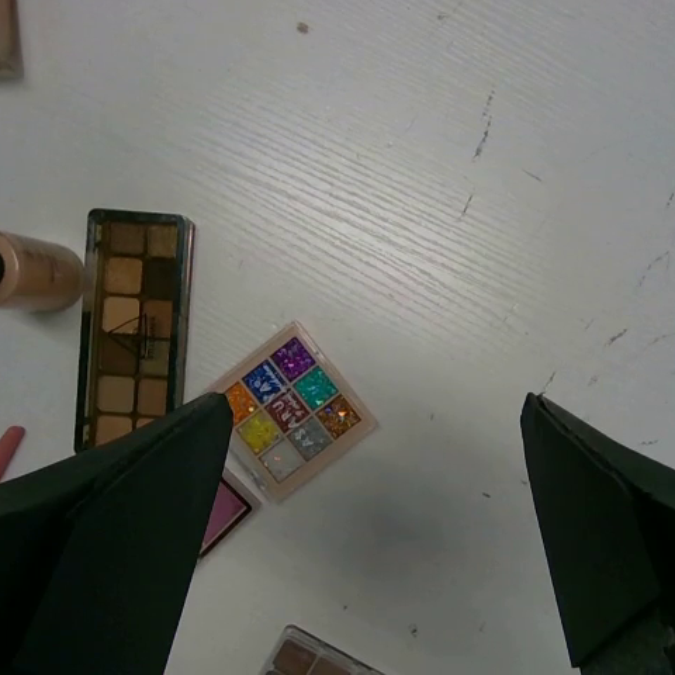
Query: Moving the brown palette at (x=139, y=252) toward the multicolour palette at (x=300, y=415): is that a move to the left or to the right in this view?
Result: right
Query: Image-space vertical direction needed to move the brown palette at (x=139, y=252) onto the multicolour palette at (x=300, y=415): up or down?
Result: down
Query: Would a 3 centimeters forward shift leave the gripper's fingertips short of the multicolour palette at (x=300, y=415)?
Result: Yes
